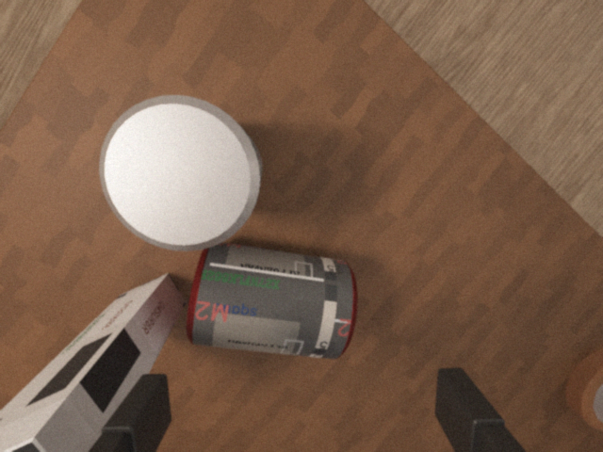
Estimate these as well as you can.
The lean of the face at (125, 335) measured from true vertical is 0°.
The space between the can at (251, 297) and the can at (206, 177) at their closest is 1.9 cm.
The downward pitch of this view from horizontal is 76°.
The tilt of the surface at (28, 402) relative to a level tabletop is 90°.
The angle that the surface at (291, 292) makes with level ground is 35°.
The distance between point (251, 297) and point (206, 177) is 9.5 cm.
